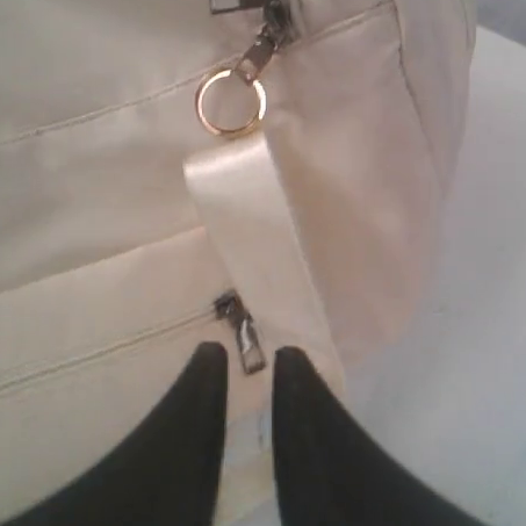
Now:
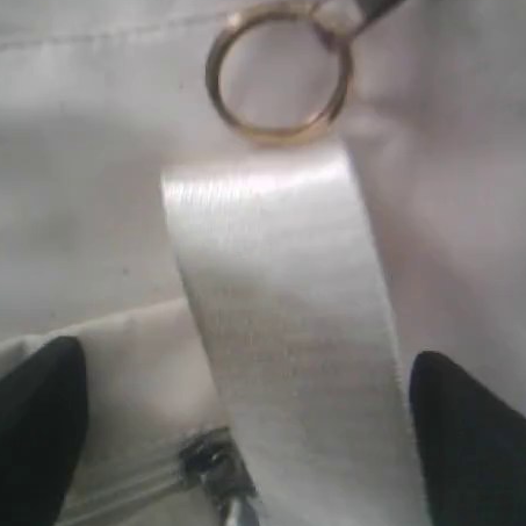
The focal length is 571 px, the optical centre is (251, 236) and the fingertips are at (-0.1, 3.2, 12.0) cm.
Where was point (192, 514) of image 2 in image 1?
[223, 332]
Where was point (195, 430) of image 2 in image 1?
[218, 291]
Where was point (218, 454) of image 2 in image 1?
[231, 303]
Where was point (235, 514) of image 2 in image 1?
[243, 328]
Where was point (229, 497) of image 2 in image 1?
[240, 322]
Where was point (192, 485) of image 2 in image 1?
[221, 317]
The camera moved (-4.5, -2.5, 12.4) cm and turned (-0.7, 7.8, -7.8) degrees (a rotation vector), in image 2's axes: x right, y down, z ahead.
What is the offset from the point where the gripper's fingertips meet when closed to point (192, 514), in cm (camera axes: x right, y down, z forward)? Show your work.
Same point in image 1: (223, 332)
Lens distortion: small
Corrected for the turn = (223, 332) rotated by (0.7, -7.8, 7.8) degrees = (132, 316)
Disparity in y = 316 - 514 = -198 px
Pixels from centre = 316 - 236 = 80 px
Depth = (focal length · move down - pixels from centre · move ahead) / disparity = (571 · (-2.5) - 80 · 12.4) / (-198) = (-1427.5 - 992) / (-198) = -2419.5 / (-198) = 12.2 cm
Right of the camera = (x - centre x) · depth / focal length = (192 - 251) · 12.2 / 571 = -1.3 cm
Down from the camera = (y - centre y) · depth / focal length = (514 - 236) · 12.2 / 571 = 5.9 cm
From the fingertips = (right, down, depth) - fingertips = (-1.3, 5.9, 12.2) - (-0.1, 3.2, 12.0) = (-1.2, 2.7, 0.2) cm
Between the fingers? no
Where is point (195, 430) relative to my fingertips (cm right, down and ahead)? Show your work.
Same point in image 1: (218, 291)
Lens distortion: small
Corrected for the turn = (218, 291) rotated by (0.7, -7.8, 7.8) degrees = (132, 274)
Disparity in y = 274 - 430 = -156 px
Pixels from centre = 274 - 236 = 38 px
Depth = (focal length · move down - pixels from centre · move ahead) / disparity = (571 · (-2.5) - 38 · 12.4) / (-156) = (-1427.5 - 471.2) / (-156) = -1898.7 / (-156) = 12.2 cm
Right of the camera = (x - centre x) · depth / focal length = (195 - 251) · 12.2 / 571 = -1.2 cm
Down from the camera = (y - centre y) · depth / focal length = (430 - 236) · 12.2 / 571 = 4.1 cm
From the fingertips = (right, down, depth) - fingertips = (-1.2, 4.1, 12.2) - (-0.1, 3.2, 12.0) = (-1.1, 0.9, 0.2) cm
Between the fingers? yes
